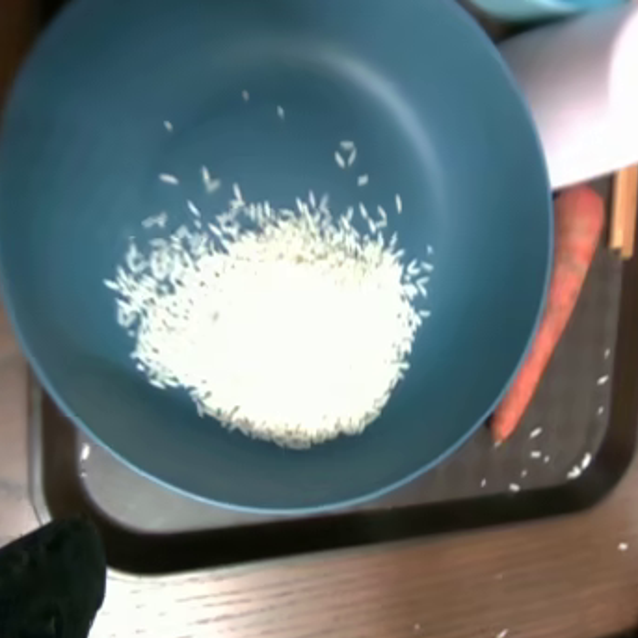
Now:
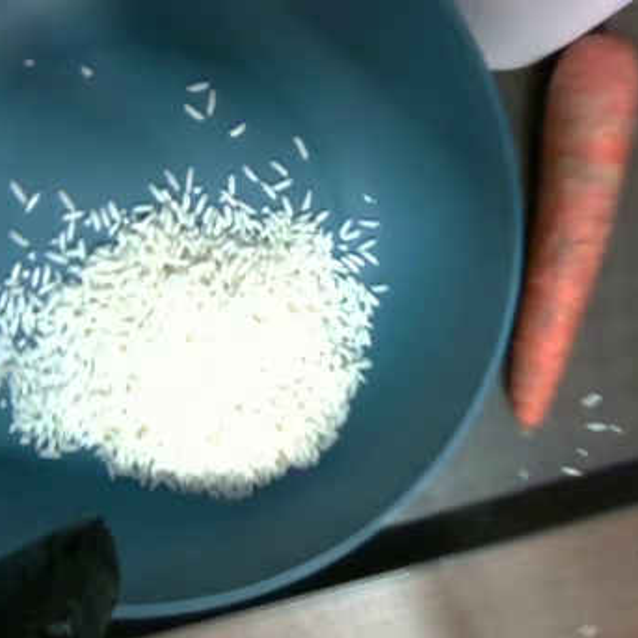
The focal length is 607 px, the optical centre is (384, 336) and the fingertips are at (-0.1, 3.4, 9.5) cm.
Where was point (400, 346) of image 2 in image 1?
[435, 357]
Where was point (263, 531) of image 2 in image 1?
[305, 475]
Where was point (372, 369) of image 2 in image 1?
[409, 370]
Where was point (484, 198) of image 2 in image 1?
[525, 259]
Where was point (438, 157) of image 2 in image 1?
[495, 229]
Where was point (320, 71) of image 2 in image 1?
[430, 155]
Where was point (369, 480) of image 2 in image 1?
[397, 453]
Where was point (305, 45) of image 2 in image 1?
[424, 139]
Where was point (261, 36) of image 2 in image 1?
[397, 125]
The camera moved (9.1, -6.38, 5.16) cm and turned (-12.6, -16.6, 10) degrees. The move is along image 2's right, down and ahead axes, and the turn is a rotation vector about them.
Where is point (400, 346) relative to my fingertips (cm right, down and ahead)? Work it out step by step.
Same point in image 1: (435, 357)
Lens distortion: small
With the camera's turn undone = (435, 357) rotated by (12.6, 16.6, -10) degrees = (615, 192)
Disparity in x = 615 - 400 = 215 px
Pixels from centre = 615 - 384 = 231 px
Depth = (focal length * move right - pixels from centre * move ahead) / disparity = (607 * 9.1 - 231 * 5.16) / 215 = (5523.7 - 1191.96) / 215 = 4331.74 / 215 = 20.1 cm
Right of the camera = (x - centre x) * depth / focal length = (400 - 384) * 20.1 / 607 = 0.5 cm
Down from the camera = (y - centre y) * depth / focal length = (346 - 336) * 20.1 / 607 = 0.3 cm
From the fingertips = (right, down, depth) - fingertips = (0.5, 0.3, 20.1) - (-0.1, 3.4, 9.5) = (0.6, -3.1, 10.6) cm
Between the fingers? no
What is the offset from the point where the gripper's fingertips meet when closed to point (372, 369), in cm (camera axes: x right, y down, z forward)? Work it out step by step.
Same point in image 1: (409, 370)
Lens distortion: small
With the camera's turn undone = (409, 370) rotated by (12.6, 16.6, -10) degrees = (588, 212)
Disparity in x = 588 - 372 = 216 px
Pixels from centre = 588 - 384 = 204 px
Depth = (focal length * move right - pixels from centre * move ahead) / disparity = (607 * 9.1 - 204 * 5.16) / 216 = (5523.7 - 1052.64) / 216 = 4471.06 / 216 = 20.7 cm
Right of the camera = (x - centre x) * depth / focal length = (372 - 384) * 20.7 / 607 = -0.4 cm
Down from the camera = (y - centre y) * depth / focal length = (369 - 336) * 20.7 / 607 = 1.1 cm
From the fingertips = (right, down, depth) - fingertips = (-0.4, 1.1, 20.7) - (-0.1, 3.4, 9.5) = (-0.3, -2.3, 11.2) cm
Between the fingers? no
